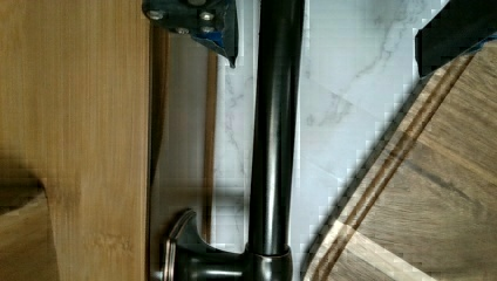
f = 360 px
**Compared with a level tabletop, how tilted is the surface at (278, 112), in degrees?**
11

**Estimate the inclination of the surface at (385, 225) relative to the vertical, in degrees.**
89

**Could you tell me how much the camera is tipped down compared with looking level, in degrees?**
81

